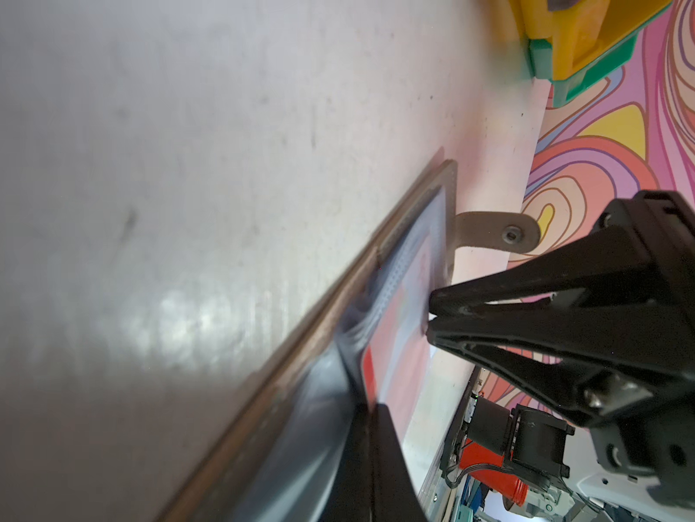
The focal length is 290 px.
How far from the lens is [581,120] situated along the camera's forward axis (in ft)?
1.746

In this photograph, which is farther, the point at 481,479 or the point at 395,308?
the point at 481,479

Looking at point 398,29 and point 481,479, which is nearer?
point 398,29

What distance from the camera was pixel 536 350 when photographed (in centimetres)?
10.3

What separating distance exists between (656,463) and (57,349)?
0.550 feet

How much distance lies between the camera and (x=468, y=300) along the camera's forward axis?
119 millimetres

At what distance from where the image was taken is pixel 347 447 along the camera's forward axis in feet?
0.246

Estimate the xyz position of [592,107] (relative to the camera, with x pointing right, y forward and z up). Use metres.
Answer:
(0.472, 0.518, 0.276)

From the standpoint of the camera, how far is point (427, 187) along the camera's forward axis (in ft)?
0.336

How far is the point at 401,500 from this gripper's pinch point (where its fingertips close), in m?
0.036

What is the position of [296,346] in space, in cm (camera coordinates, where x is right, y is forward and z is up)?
(-1.1, 6.9, -1.9)

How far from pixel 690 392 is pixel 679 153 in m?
0.645

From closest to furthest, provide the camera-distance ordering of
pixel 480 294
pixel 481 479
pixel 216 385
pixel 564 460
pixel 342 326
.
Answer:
pixel 216 385, pixel 342 326, pixel 480 294, pixel 564 460, pixel 481 479

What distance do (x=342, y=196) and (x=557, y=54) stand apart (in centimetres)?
18.6

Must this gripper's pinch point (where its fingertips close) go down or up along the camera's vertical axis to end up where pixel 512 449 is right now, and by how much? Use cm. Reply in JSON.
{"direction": "down", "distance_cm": 18.6}

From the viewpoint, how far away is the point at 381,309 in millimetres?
82

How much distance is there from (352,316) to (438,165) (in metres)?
0.073

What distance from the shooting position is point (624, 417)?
0.355 ft

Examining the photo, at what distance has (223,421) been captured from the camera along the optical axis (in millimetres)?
57

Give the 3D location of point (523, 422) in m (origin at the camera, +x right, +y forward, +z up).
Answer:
(0.241, 0.381, -0.205)

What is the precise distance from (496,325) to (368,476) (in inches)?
2.78

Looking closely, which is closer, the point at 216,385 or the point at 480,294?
the point at 216,385

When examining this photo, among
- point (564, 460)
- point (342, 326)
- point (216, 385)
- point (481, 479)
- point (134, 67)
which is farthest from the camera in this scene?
point (481, 479)

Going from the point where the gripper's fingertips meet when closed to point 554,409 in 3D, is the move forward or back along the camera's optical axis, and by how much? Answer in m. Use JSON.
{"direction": "forward", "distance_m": 0.029}

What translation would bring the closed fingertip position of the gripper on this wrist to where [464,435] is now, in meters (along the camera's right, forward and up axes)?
(0.168, 0.327, -0.191)

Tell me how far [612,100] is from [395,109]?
0.688 meters

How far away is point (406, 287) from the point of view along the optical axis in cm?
9.8
